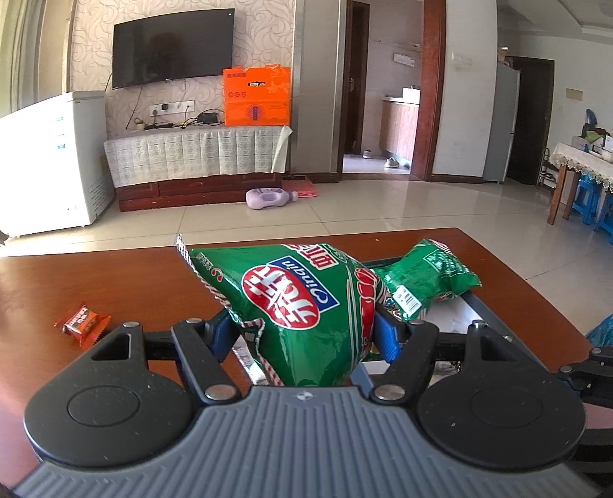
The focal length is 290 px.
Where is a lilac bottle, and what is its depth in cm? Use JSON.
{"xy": [270, 198], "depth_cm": 171.2}
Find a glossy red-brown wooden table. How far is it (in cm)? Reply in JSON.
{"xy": [96, 280], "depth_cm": 33.6}
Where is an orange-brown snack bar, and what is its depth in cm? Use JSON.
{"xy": [82, 320], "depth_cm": 24.4}
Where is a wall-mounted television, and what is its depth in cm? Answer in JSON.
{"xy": [172, 48], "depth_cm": 148.5}
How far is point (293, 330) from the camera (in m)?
0.100
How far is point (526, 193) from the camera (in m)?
2.637
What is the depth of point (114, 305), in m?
0.299
